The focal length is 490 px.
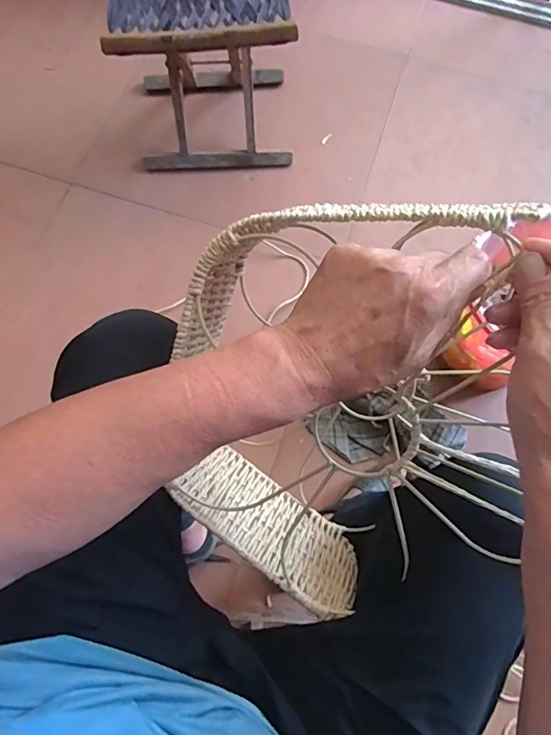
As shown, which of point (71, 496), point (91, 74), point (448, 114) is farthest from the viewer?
point (91, 74)

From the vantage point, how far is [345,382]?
11.87 inches

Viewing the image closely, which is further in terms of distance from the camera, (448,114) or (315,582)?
(448,114)

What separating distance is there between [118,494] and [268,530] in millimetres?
225

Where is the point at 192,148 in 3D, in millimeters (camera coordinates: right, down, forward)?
(-173, -462, 1032)

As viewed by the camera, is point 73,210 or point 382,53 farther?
point 382,53

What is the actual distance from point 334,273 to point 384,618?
0.958 ft

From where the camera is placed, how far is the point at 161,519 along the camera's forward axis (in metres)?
0.445

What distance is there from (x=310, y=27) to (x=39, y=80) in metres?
0.705

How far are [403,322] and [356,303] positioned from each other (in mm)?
30

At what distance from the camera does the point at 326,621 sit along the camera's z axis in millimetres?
445

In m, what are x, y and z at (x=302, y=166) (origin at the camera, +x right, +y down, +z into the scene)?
(0.059, -0.435, 1.047)

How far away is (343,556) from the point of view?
52.4 cm

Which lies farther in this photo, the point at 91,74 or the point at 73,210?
the point at 91,74

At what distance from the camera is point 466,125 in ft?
3.592

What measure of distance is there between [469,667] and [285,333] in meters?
0.284

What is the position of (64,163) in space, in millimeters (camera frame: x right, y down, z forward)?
(-575, -559, 1352)

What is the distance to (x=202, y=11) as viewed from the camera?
31.56 inches

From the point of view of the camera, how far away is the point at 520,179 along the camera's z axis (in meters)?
1.031

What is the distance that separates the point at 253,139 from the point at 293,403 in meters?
0.869

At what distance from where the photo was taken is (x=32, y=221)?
101.8 centimetres

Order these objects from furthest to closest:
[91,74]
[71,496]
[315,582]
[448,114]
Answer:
[91,74] → [448,114] → [315,582] → [71,496]

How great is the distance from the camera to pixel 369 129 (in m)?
1.085
